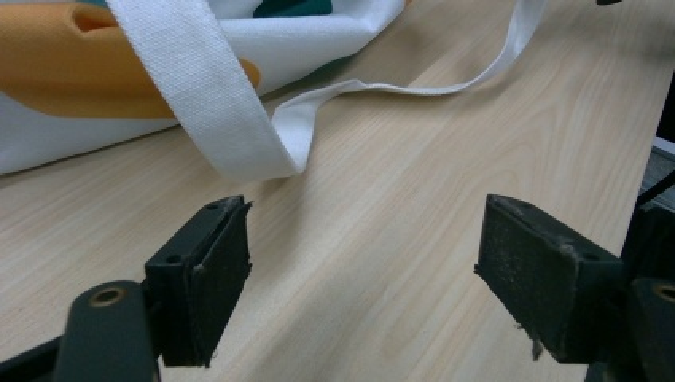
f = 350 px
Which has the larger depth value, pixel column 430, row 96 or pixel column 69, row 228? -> Pixel column 430, row 96.
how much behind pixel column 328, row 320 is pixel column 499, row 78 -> 4.5 inches.
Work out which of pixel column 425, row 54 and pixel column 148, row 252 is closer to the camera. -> Pixel column 148, row 252.
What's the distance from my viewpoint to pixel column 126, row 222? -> 6.1 inches.
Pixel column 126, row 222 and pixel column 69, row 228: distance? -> 0.9 inches.
